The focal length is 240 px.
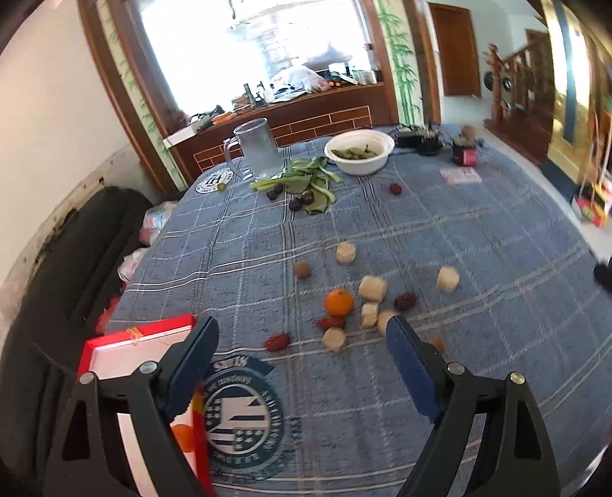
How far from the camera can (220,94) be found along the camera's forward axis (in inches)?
45.01

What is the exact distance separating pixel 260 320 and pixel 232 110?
1.206 meters

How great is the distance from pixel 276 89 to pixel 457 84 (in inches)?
162.22

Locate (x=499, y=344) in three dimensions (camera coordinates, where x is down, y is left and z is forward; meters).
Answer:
(0.102, -0.211, 0.183)

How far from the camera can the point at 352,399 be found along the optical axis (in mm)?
198

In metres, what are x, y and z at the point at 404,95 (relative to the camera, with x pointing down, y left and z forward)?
(-0.838, -0.542, 1.052)

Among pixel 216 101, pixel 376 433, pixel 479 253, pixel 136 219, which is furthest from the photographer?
pixel 216 101

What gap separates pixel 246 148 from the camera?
49.9cm

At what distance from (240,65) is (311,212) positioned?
1.173 metres

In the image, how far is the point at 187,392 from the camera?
68 millimetres

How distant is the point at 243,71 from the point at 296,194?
3.567ft

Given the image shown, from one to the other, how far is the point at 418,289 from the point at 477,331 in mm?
90

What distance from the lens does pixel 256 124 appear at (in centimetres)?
49.6

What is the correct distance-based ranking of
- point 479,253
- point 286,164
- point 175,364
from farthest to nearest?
point 286,164, point 479,253, point 175,364

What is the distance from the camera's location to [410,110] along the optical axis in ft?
3.637

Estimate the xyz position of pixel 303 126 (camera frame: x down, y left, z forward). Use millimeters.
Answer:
(-585, 11, 1060)

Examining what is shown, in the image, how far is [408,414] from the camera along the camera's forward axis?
172mm

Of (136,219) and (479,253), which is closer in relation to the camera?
(479,253)

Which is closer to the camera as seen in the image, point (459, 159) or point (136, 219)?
point (459, 159)

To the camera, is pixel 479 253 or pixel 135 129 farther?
pixel 135 129

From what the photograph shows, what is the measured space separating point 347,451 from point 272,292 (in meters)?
0.223

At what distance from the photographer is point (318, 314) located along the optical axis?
28.1 cm

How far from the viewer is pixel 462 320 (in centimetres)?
22.1
